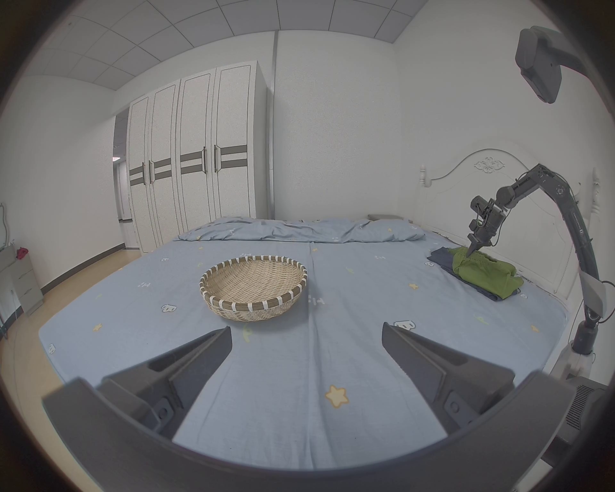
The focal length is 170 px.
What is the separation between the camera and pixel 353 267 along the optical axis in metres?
0.616

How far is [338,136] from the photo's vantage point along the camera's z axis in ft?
5.448

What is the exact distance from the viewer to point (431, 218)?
1229mm

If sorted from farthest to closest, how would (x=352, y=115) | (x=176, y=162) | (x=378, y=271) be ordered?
(x=352, y=115), (x=176, y=162), (x=378, y=271)

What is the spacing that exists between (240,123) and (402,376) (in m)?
1.723

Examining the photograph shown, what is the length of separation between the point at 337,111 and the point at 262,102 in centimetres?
84.4

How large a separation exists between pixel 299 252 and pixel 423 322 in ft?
1.841

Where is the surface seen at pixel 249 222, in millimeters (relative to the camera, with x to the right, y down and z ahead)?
(-395, -163, 1099)

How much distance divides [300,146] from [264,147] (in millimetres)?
405

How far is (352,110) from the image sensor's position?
5.084 ft

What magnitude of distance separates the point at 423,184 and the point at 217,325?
70.64 inches

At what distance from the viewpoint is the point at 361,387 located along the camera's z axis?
20.7 centimetres

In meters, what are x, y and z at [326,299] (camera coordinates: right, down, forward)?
(0.052, 0.141, 0.434)

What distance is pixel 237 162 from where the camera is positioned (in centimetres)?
125.6

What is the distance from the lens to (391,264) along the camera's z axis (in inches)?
25.09

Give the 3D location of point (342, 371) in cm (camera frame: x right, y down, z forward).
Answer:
(6.0, 21.2, 23.8)

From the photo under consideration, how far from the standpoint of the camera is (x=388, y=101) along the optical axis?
1.481 meters

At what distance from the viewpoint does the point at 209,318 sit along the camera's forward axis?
341 millimetres

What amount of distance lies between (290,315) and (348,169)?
1834 mm

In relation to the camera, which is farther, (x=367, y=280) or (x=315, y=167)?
(x=315, y=167)

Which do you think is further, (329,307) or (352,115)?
(352,115)

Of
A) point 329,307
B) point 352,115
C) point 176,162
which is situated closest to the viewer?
point 329,307

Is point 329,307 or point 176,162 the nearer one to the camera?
point 329,307
